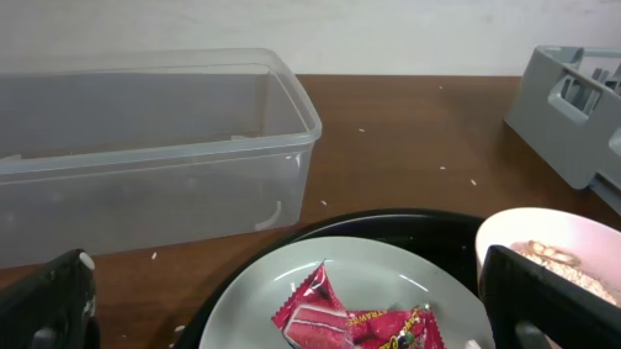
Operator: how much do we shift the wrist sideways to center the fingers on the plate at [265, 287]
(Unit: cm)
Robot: 1.7 cm to the left
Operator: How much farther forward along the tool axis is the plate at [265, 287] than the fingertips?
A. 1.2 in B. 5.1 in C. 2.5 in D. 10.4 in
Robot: B
